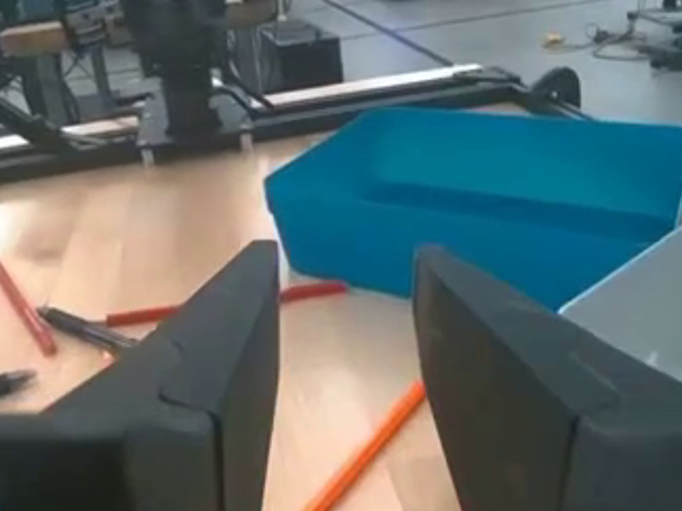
End effector frame, image vertical: up or down toward the orange pencil located at (325,499)? Answer in a sentence.

For pointing at the orange pencil located at (325,499), the required shift in the wrist image is down.

How far off is the orange pencil located at (325,499) from whoever took this picture, in metres? Answer in a sentence.

The camera sees the orange pencil located at (325,499) at a depth of 0.295 m.

